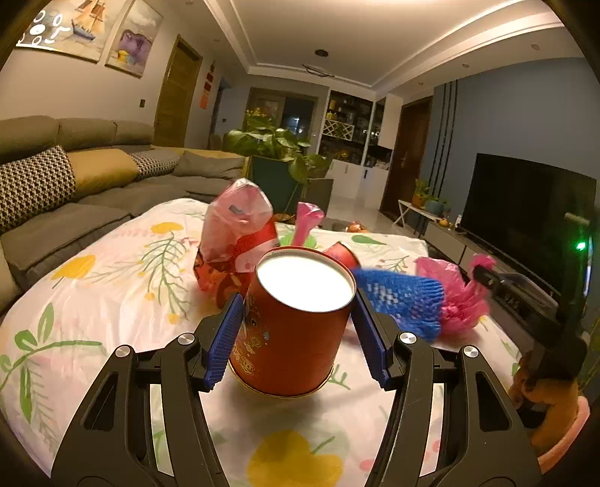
Any idea how far the red paper cup at pixel x=292, y=336 is from the red snack bag at pixel x=233, y=247, in millimetres? Digits only. -> 119
depth of the red paper cup at pixel x=292, y=336
Report lengths in millimetres. Digits only. -> 94
Is the spot at pixel x=162, y=80 nearer to the camera than the pink bag at pixel x=449, y=296, or the other way round? -> pink bag at pixel x=449, y=296
